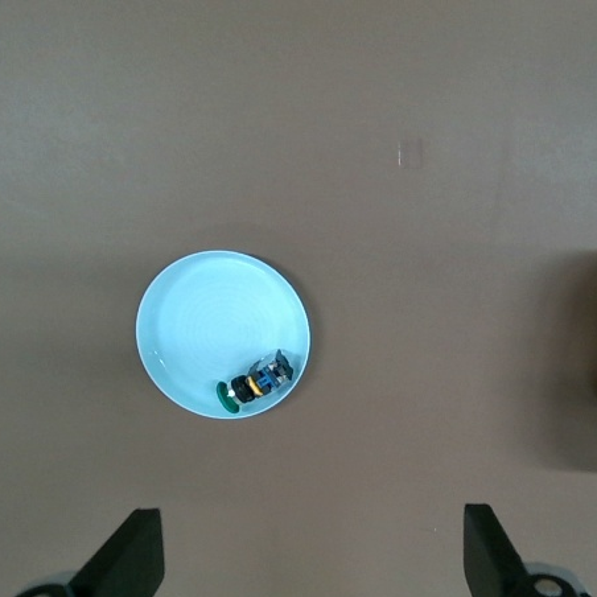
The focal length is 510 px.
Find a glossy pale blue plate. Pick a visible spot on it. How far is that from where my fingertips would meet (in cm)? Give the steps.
Where the fingertips would meet: pixel (316, 516), depth ≈ 16.4 cm
Glossy pale blue plate: pixel (192, 317), depth ≈ 56.1 cm
Forward = object depth - fingertip depth = 56.1 - 16.4 = 39.7 cm
Right of the fingertips ≈ -16.2 cm
Down from the fingertips ≈ -6.8 cm
Total distance = √(forward² + right² + down²) = √(39.7² + (-16.2)² + (-6.8)²) = 43.4 cm
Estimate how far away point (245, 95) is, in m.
0.51
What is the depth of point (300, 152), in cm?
52.1
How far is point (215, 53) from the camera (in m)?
0.50
